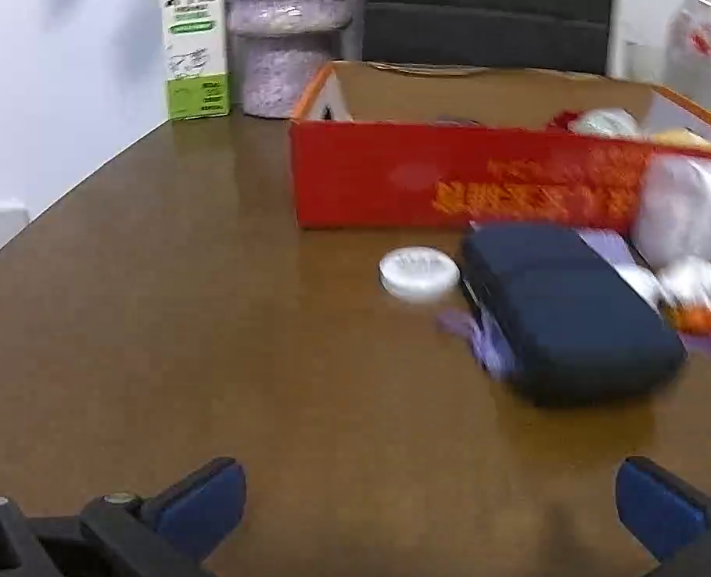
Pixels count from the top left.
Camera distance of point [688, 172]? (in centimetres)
Depth: 30.0 cm.
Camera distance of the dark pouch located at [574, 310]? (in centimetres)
Depth: 23.5 cm.
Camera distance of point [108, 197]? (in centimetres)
Depth: 45.3 cm.
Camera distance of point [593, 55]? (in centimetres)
Depth: 53.6 cm.
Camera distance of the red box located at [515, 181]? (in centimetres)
Depth: 34.6 cm.
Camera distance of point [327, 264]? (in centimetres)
Depth: 33.9 cm.
